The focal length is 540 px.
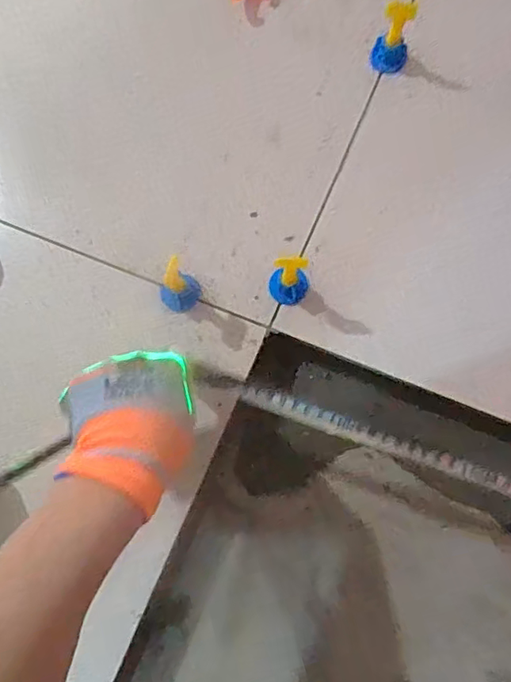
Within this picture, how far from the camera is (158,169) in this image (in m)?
0.503

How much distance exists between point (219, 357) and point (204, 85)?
0.845 feet

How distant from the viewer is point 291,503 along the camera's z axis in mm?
445

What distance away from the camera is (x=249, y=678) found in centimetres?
42.4

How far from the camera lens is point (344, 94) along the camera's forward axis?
20.26 inches

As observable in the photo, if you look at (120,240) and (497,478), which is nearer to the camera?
(497,478)

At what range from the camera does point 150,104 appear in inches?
20.29

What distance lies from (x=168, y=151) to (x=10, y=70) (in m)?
0.190

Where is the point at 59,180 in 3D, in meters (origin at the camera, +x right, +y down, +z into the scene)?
(-0.185, -0.149, 0.503)

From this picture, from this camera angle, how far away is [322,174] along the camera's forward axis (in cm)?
49.7

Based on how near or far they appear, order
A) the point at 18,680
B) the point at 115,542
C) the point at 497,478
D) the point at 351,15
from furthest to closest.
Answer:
1. the point at 351,15
2. the point at 497,478
3. the point at 115,542
4. the point at 18,680

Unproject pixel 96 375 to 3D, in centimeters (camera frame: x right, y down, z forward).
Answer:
(-10.3, 2.2, 34.0)

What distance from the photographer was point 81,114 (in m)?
0.519

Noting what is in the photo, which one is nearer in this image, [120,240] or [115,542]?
[115,542]

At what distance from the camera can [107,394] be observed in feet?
1.085

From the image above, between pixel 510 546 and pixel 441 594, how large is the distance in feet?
0.224

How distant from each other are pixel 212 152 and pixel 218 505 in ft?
1.035

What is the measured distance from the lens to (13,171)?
0.506m

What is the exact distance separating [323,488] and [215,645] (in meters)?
0.160

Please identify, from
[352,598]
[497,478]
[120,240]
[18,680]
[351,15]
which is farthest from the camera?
[351,15]

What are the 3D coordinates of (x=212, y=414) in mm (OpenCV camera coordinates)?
(-36, 62, 446)

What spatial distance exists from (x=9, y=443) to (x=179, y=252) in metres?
0.221

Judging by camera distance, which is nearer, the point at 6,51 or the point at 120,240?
the point at 120,240
